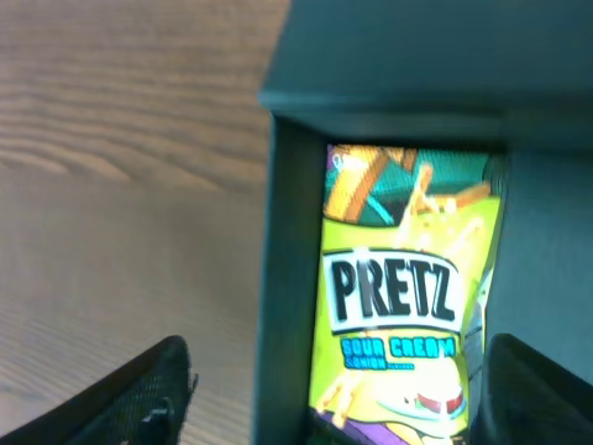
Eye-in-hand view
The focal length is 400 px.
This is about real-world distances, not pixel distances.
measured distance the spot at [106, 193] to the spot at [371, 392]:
22.2 cm.
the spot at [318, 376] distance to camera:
19.2 cm.
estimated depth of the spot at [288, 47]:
14.3 cm.
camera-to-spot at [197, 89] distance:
25.2 cm.
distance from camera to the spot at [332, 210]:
18.5 cm.
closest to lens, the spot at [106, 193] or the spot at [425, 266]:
The spot at [425, 266].
